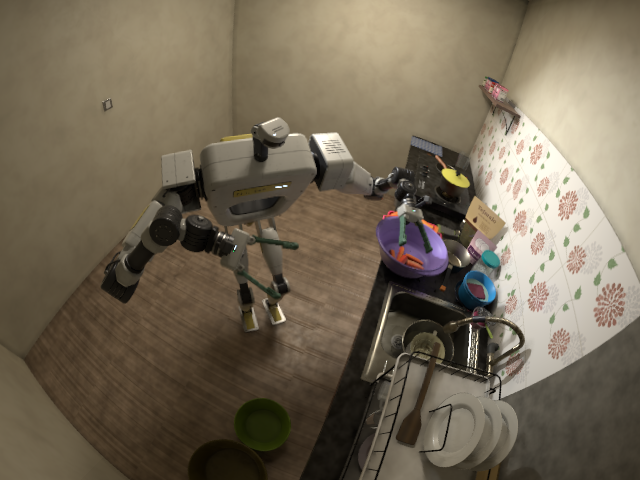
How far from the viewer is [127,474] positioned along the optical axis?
3.125 feet

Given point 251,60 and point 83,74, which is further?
point 251,60

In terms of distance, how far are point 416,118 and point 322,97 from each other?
1.012 m

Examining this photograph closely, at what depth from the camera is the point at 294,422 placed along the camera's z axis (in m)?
1.447

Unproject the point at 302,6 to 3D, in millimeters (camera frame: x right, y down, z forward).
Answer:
(-173, -2304, 2022)

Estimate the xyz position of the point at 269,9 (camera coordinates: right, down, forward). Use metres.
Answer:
(-0.525, -2.396, 2.119)

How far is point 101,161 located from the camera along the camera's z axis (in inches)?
65.54

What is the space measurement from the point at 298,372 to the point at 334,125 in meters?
2.462

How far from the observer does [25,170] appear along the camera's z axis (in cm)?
101.2

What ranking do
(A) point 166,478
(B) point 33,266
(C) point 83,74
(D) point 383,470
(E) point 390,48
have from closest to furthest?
(D) point 383,470 < (A) point 166,478 < (C) point 83,74 < (B) point 33,266 < (E) point 390,48

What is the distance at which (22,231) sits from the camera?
1101mm

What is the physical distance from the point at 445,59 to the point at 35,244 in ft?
12.189

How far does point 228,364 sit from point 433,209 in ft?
5.674

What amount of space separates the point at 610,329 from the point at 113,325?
2.703m

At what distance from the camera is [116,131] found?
1.694 m

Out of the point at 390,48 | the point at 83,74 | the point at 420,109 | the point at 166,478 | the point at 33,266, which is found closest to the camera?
the point at 166,478

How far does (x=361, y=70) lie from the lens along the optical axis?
7.643 feet

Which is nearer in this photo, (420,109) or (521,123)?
(521,123)

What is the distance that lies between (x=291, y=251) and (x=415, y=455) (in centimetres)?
198.4

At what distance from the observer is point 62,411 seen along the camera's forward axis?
1054 millimetres

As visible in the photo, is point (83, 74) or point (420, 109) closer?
point (83, 74)

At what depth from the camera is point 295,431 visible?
1.407 m

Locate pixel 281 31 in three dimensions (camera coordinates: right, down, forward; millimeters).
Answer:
(-401, -2171, 2271)
